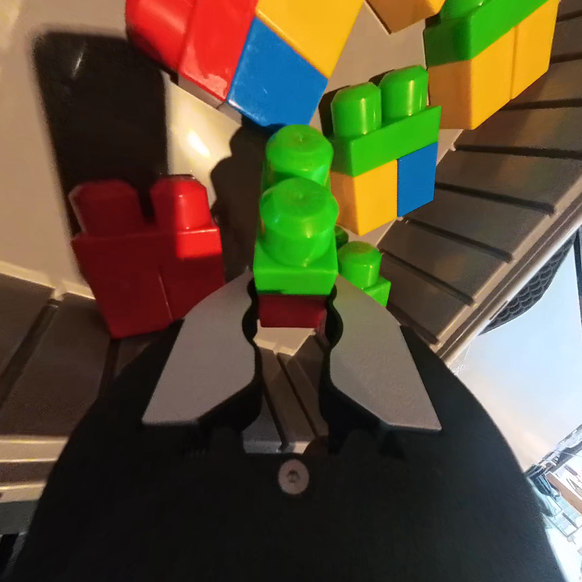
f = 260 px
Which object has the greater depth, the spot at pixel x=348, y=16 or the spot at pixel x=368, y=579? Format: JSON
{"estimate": "spot at pixel x=348, y=16"}
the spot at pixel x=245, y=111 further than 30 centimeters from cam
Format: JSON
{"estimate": false}
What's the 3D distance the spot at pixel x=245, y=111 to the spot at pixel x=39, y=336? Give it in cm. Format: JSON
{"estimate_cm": 14.0}
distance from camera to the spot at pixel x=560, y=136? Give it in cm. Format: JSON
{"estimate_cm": 15.6}
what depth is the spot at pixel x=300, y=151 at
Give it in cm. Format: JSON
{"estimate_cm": 9.6}
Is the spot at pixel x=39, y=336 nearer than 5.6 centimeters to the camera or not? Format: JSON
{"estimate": false}
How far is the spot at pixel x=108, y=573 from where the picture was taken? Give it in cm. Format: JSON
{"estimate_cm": 3.9}
